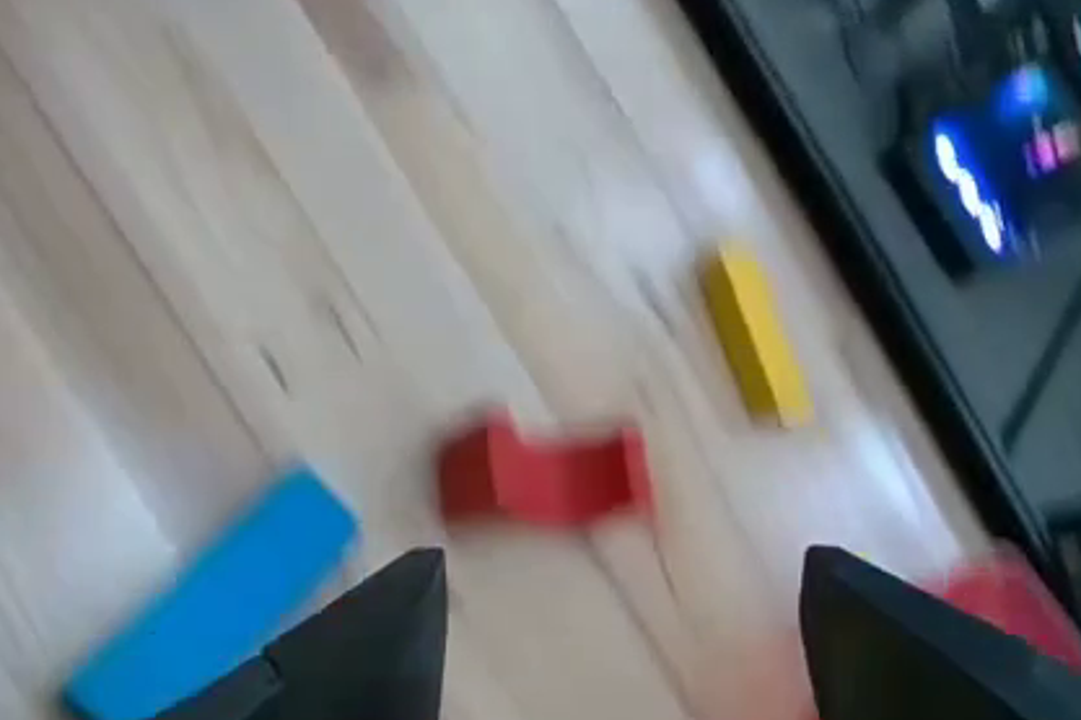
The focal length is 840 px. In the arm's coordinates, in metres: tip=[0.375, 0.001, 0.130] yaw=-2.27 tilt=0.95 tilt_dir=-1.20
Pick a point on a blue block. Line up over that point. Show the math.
Blue block: at (250, 581)
Where the gripper would land: (280, 701)
Offset right in the picture ≈ -0.016 m
Offset up in the picture ≈ 0.025 m
Picture right, in the arm's axes = (cos(yaw), sin(yaw)) = (cos(-2.27), sin(-2.27)) = (-0.644, -0.765)
Picture up, in the arm's axes = (-sin(yaw), cos(yaw)) = (0.765, -0.644)
Move = offset right * picture right + offset up * picture up = -0.016 * (-0.644, -0.765) + 0.025 * (0.765, -0.644) = (0.029, -0.004) m
Goal = tip + move = (0.375, 0.001) + (0.029, -0.004) = (0.404, -0.003) m
Length of the move = sqrt(0.029^2 + (-0.004)^2) = 0.029 m
Lined up already (within 0.02 m)? 0.029 >= 0.02, so no
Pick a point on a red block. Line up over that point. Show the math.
Red block: at (561, 485)
Where the gripper would land: (280, 701)
Offset right in the picture ≈ 0.079 m
Offset up in the picture ≈ 0.073 m
Picture right, in the arm's axes = (cos(yaw), sin(yaw)) = (cos(-2.27), sin(-2.27)) = (-0.644, -0.765)
Picture up, in the arm's axes = (-sin(yaw), cos(yaw)) = (0.765, -0.644)
Move = offset right * picture right + offset up * picture up = 0.079 * (-0.644, -0.765) + 0.073 * (0.765, -0.644) = (0.005, -0.107) m
Goal = tip + move = (0.375, 0.001) + (0.005, -0.107) = (0.380, -0.106) m
Length of the move = sqrt(0.005^2 + (-0.107)^2) = 0.107 m
Lined up already (within 0.02 m)? 0.107 >= 0.02, so no
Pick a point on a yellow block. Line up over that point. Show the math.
Yellow block: at (732, 273)
Where the gripper would land: (280, 701)
Offset right in the picture ≈ 0.168 m
Offset up in the picture ≈ 0.191 m
Picture right, in the arm's axes = (cos(yaw), sin(yaw)) = (cos(-2.27), sin(-2.27)) = (-0.644, -0.765)
Picture up, in the arm's axes = (-sin(yaw), cos(yaw)) = (0.765, -0.644)
Move = offset right * picture right + offset up * picture up = 0.168 * (-0.644, -0.765) + 0.191 * (0.765, -0.644) = (0.038, -0.252) m
Goal = tip + move = (0.375, 0.001) + (0.038, -0.252) = (0.413, -0.251) m
Length of the move = sqrt(0.038^2 + (-0.252)^2) = 0.255 m
Lined up already (within 0.02 m)? 0.255 >= 0.02, so no
